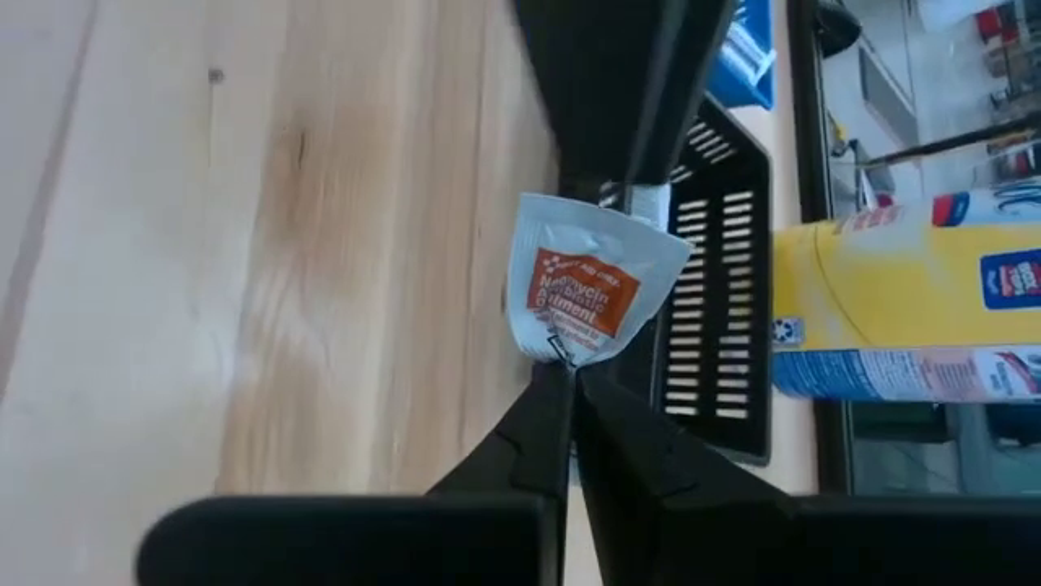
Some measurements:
[INFO] the packet at pixel (594,262) measured width: 1.2 inches.
[INFO] the packet at pixel (594,262) depth (from camera): 3.9 inches.
